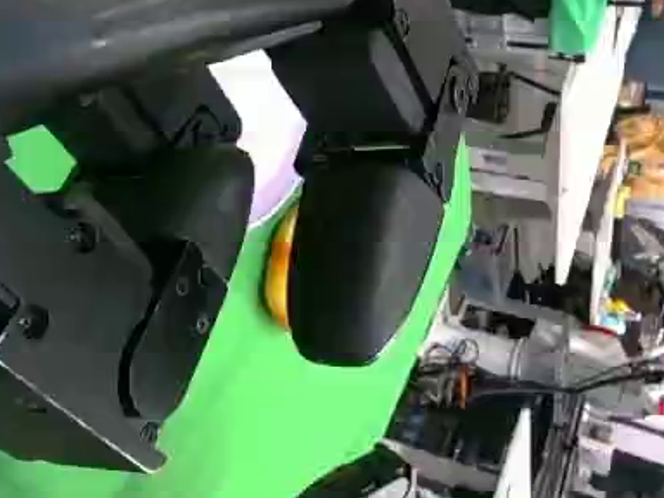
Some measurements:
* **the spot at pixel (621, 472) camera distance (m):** 3.04
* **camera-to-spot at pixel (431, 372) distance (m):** 2.81
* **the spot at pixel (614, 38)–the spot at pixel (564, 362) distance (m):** 1.52
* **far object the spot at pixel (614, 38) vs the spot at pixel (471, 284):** spot at pixel (471, 284)
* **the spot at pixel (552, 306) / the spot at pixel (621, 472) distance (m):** 0.81
